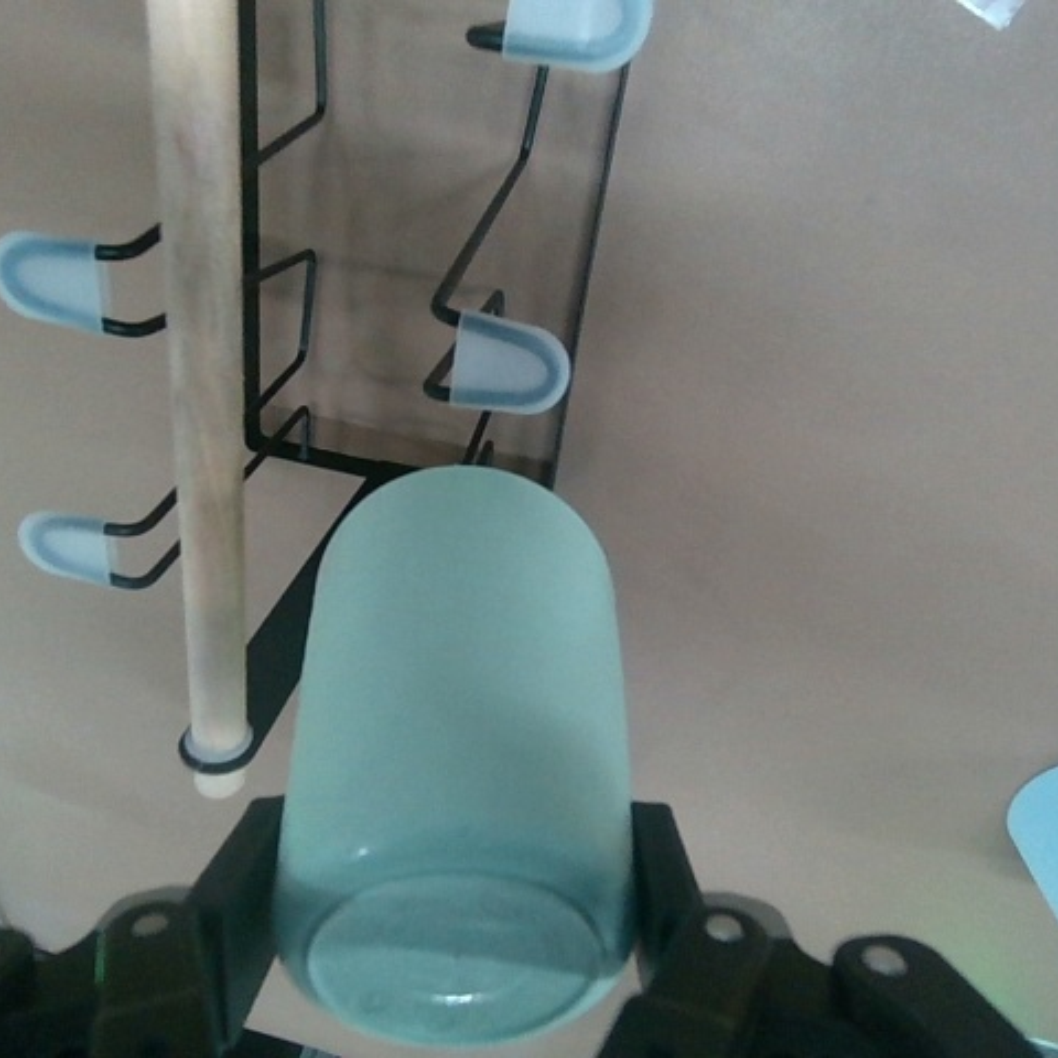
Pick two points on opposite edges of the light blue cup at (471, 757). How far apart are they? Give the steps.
Real size ≈ 5.7 cm
Endpoints: (294, 757), (627, 757)
Apparent size = 627 - 294 = 333 px
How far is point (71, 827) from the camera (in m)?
0.54
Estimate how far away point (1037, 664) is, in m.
0.37
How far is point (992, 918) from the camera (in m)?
0.45
